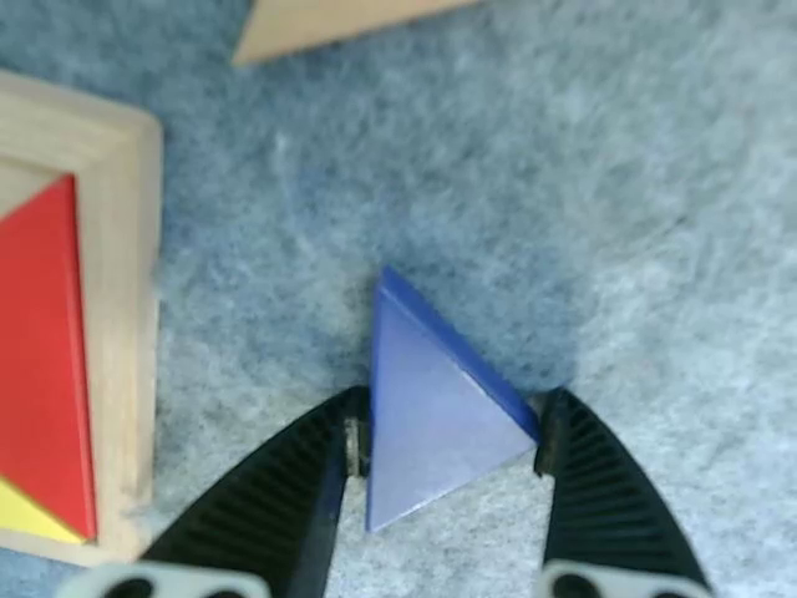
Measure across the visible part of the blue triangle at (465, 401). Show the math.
True span ≈ 3.1 cm
Endpoints: (371, 399), (527, 403)
Span in the image = √((527 − 371)² + (403 − 399)²) = 156 px
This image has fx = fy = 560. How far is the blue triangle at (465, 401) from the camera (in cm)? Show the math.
Distance = focal length × true span ÷ span in the image = 560 × 3.1 ÷ 156 = 11.1 cm
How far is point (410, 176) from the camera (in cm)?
9.2
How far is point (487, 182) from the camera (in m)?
0.091
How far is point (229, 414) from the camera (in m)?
0.126
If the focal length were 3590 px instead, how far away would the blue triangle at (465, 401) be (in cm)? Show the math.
Distance = focal length × true span ÷ span in the image = 3590 × 3.1 ÷ 156 = 71.3 cm
